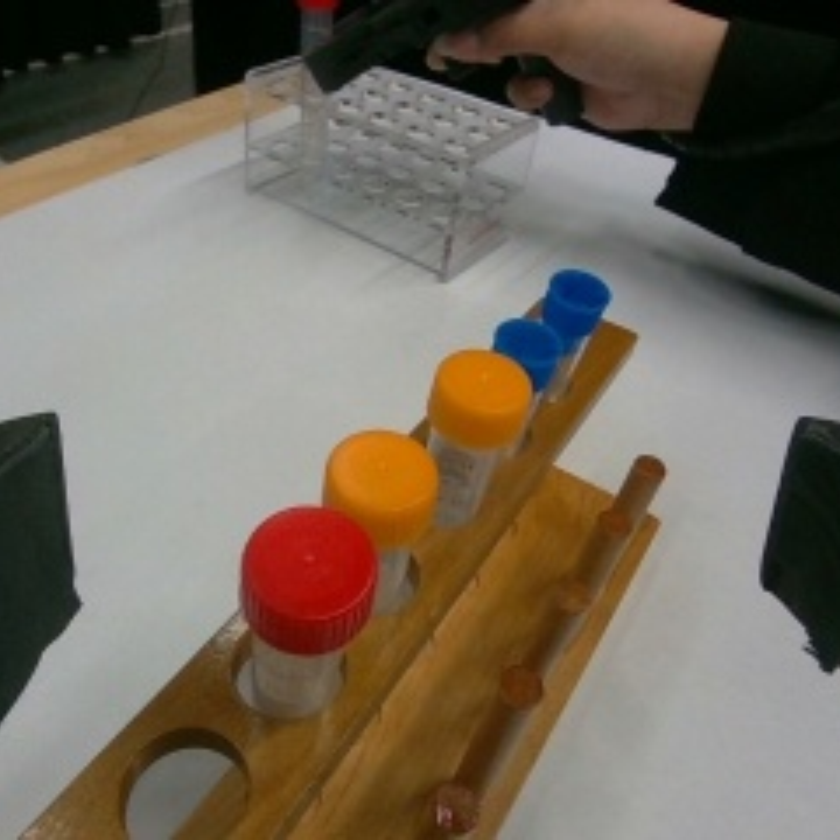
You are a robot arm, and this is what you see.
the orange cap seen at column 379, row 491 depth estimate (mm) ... 136
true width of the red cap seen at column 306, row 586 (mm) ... 19
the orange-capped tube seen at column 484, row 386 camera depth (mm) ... 161
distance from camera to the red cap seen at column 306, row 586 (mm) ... 111
